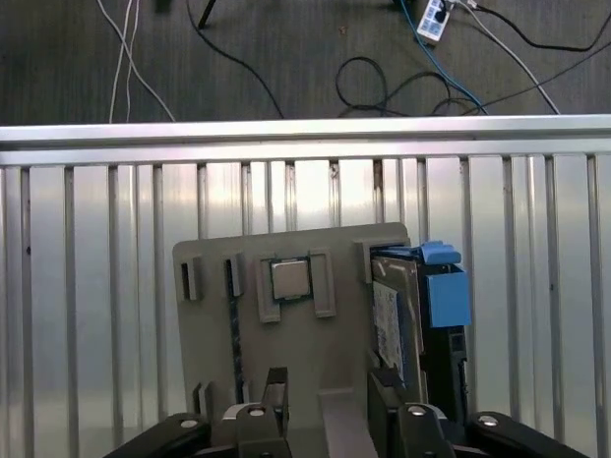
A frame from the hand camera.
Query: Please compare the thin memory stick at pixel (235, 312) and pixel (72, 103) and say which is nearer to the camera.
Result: The thin memory stick at pixel (235, 312) is the nearer one.
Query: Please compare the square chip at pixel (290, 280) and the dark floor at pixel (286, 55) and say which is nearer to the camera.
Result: The square chip is the nearer one.
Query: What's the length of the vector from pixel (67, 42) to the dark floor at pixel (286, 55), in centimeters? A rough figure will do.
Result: Approximately 69 cm.
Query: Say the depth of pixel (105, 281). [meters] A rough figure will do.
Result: 0.35 m or so.
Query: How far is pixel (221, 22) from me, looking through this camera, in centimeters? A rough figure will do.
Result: I'd estimate 122 cm.
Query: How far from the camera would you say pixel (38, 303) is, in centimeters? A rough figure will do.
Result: Roughly 35 cm from the viewpoint.
